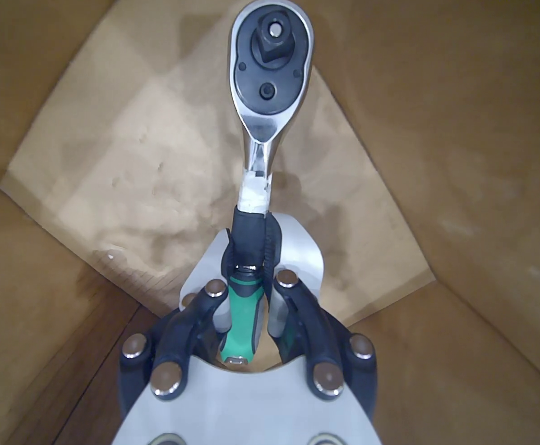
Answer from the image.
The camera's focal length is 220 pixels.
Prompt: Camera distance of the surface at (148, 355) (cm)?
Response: Maybe 6.4cm.

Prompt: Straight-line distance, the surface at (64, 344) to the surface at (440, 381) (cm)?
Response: My estimate is 24.5cm.

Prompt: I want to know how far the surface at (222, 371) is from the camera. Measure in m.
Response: 0.059m, roughly.

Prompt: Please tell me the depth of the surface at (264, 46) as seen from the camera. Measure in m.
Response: Around 0.076m.

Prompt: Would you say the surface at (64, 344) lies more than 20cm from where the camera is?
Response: no

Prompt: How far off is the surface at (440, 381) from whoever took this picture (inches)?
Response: 5.6in.

